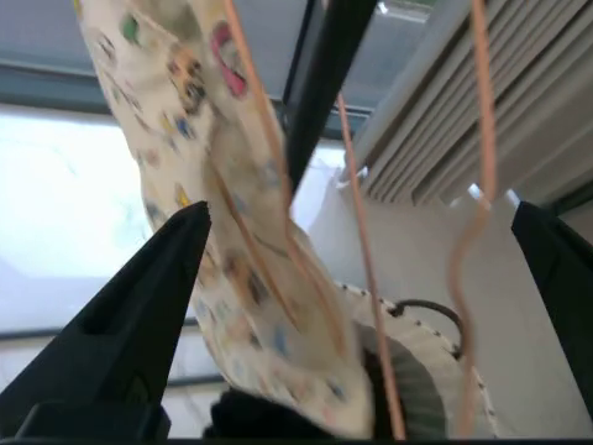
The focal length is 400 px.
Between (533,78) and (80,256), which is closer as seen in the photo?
(533,78)

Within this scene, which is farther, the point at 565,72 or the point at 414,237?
the point at 414,237

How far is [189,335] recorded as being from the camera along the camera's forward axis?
1032 mm

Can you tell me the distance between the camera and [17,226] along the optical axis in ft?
3.431

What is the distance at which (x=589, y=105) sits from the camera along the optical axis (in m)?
0.984

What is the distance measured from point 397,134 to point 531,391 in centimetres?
88.6

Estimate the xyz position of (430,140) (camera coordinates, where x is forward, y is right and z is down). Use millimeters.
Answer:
(1023, 352, -215)

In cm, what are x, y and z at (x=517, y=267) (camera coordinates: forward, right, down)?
(133.0, 76.6, 15.6)

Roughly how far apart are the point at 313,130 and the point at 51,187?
1.070 meters

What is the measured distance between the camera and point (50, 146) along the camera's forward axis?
114.3 centimetres

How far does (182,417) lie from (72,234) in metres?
0.534

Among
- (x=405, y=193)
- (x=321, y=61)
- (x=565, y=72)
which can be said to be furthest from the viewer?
(x=405, y=193)

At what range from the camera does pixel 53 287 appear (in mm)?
1011

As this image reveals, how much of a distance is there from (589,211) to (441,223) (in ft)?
1.512

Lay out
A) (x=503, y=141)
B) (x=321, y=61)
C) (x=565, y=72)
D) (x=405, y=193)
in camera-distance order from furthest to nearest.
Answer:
(x=405, y=193) > (x=503, y=141) > (x=565, y=72) > (x=321, y=61)

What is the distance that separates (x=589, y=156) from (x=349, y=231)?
0.767m

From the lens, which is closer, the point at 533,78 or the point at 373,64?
the point at 533,78

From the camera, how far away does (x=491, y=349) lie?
3.902 feet

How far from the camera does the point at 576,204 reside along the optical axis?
1.243 meters

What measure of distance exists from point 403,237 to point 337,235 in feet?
0.730

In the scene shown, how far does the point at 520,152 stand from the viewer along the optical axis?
1167 millimetres

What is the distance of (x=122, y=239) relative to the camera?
1090 mm

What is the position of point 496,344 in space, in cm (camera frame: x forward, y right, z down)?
(120.0, 62.4, 38.0)
